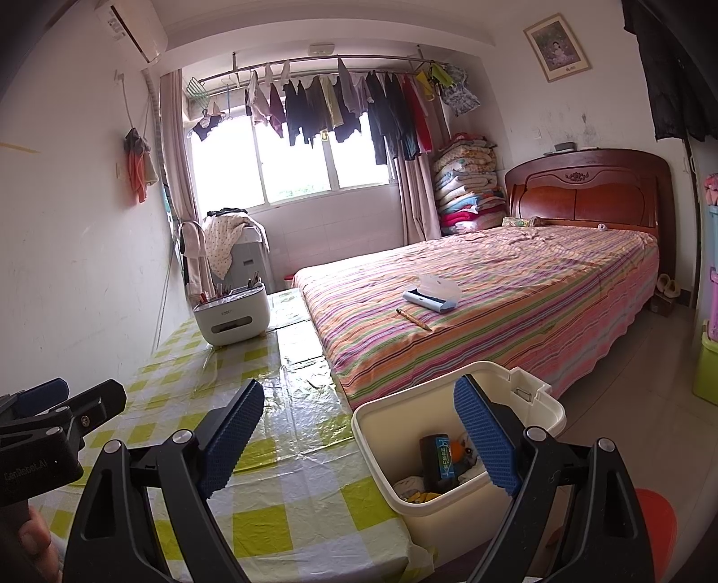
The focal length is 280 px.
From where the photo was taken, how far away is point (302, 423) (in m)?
0.331

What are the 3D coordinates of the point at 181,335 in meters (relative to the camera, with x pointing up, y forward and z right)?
(-0.112, 0.875, -0.662)

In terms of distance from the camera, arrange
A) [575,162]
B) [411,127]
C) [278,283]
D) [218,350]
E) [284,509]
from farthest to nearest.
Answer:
[278,283] > [411,127] > [575,162] > [218,350] > [284,509]

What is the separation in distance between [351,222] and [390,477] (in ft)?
9.509

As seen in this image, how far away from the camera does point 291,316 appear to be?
0.819 metres

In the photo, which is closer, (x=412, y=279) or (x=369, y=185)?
(x=412, y=279)

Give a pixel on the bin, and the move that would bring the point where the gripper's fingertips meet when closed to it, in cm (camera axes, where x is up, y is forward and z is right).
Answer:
(449,511), offset (-14.3, 5.2, 7.7)

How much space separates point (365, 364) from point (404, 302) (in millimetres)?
254

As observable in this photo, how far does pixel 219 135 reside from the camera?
90.79 inches

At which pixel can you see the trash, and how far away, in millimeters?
(442,455), 318 millimeters

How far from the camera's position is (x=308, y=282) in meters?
1.318

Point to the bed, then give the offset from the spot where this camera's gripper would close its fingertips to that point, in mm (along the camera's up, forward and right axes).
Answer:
(516,287), offset (82, 504, 408)

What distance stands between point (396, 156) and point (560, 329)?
8.070 ft

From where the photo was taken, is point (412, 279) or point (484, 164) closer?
point (412, 279)

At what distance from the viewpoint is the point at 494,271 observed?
2.697 ft

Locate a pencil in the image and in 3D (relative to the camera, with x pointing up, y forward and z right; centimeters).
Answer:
[413,319], at (-2.9, 57.8, 11.4)

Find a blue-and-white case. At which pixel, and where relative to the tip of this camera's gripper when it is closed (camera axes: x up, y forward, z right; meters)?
(430,302), offset (0.044, 0.476, 0.158)

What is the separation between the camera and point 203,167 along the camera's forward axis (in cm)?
234.4

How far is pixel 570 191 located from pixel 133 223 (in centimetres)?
292.7

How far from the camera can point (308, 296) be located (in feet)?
3.526

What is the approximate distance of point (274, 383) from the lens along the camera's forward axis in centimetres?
44.7

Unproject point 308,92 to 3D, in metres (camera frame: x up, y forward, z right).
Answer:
(2.002, 1.999, -0.479)
